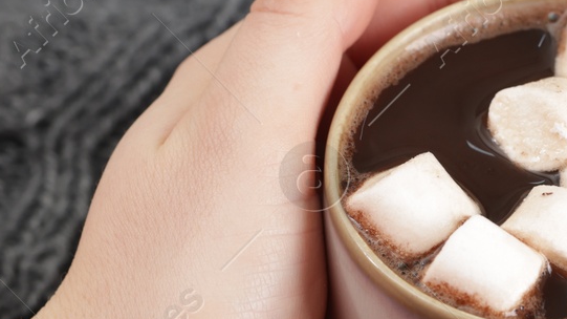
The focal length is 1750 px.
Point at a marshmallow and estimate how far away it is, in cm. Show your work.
Location: (411, 205)
Opposite edges: (347, 208), (476, 201)
Apparent size = √((476 − 347)² + (208 − 201)²) = 129 px
Physical size ≈ 2.4 cm
Depth = focal length × physical size ÷ apparent size = 1750 × 2.4 ÷ 129 = 32.6 cm
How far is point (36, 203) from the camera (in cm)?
41.6
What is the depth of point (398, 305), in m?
0.312
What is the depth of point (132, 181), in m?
0.357
